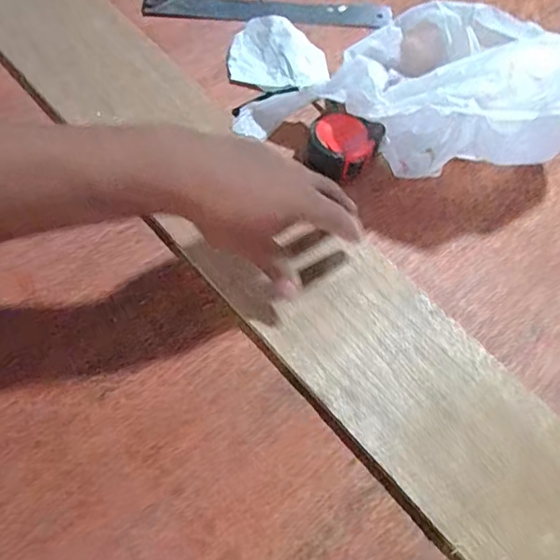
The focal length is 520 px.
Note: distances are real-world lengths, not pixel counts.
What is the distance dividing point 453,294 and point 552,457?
0.516 feet

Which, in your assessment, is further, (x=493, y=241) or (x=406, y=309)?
(x=493, y=241)

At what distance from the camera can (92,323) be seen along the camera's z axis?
1.481 ft

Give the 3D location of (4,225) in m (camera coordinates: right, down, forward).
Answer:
(-0.176, -0.034, 0.332)

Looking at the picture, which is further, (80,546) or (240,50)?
(240,50)

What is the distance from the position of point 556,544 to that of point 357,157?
0.369 metres

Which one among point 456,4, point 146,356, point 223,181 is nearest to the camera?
point 223,181

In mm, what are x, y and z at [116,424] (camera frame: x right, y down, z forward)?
(-130, 115, 409)

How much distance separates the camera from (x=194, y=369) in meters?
0.434

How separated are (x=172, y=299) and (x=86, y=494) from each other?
170 millimetres

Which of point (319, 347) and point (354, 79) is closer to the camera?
point (319, 347)

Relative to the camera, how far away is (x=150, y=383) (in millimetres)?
426

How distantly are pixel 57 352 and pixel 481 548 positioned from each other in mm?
366

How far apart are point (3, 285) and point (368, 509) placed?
0.363m

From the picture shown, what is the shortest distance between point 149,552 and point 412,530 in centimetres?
19.3

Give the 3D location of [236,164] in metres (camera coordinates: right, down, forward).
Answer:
(-0.030, -0.080, 0.367)

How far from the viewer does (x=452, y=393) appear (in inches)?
16.82

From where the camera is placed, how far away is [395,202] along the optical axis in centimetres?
52.8

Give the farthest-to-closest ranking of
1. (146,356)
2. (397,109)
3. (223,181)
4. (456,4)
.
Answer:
1. (456,4)
2. (397,109)
3. (146,356)
4. (223,181)

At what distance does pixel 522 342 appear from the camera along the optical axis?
1.530 feet

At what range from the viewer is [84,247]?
484 mm

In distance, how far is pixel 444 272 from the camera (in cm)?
49.3

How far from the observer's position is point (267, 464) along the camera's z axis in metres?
0.398
